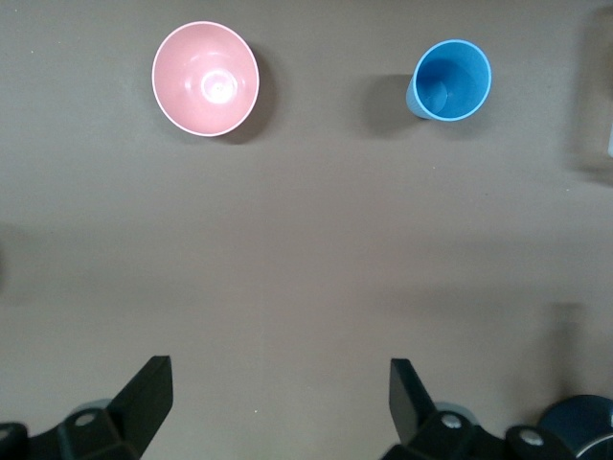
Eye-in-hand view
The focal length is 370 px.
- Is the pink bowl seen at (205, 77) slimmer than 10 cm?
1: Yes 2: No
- 2: No
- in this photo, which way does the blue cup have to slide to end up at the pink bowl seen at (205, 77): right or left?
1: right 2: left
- 2: left
